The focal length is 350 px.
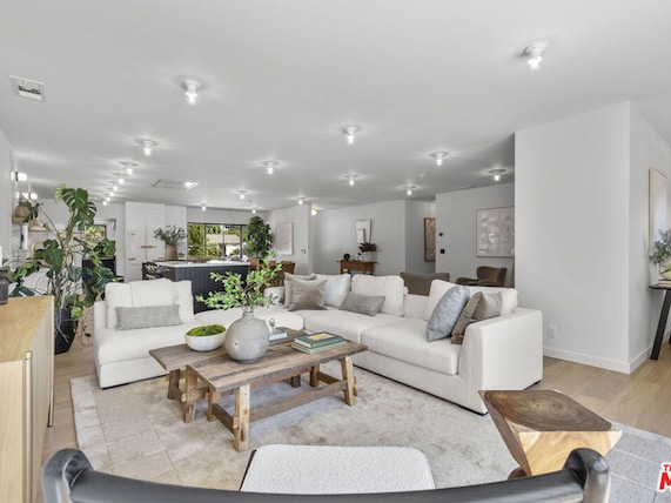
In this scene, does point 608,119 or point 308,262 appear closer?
point 608,119

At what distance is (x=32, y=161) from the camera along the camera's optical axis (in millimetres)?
5081

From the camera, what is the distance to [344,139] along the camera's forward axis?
423 cm

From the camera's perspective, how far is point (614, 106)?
3.21 metres

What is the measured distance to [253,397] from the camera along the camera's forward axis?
2.81 metres

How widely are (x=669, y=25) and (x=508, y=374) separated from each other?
2.45 m

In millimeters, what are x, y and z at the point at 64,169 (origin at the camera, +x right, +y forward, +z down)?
(-4325, 5628, -1300)

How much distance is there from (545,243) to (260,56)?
328cm

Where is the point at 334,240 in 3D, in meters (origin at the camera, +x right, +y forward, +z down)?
(-0.04, 11.25, -0.35)

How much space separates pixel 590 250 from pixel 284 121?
3.30 meters

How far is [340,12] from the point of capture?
194cm

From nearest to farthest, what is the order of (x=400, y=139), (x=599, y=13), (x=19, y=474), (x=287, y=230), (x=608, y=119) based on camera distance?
(x=19, y=474) < (x=599, y=13) < (x=608, y=119) < (x=400, y=139) < (x=287, y=230)

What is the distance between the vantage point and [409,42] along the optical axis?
2229 mm

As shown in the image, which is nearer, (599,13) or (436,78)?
(599,13)

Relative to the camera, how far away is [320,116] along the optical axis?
3.51m

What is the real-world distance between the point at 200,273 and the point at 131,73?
13.4 feet

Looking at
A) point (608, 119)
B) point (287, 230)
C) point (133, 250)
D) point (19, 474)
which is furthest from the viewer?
point (287, 230)

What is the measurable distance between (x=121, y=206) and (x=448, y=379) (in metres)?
9.81

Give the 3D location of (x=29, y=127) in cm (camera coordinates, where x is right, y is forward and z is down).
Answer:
(-322, 372, -131)

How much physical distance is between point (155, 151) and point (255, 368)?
3.67 m

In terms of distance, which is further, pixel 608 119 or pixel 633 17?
pixel 608 119

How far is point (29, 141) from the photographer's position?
4.17 m

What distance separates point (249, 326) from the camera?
2366 millimetres
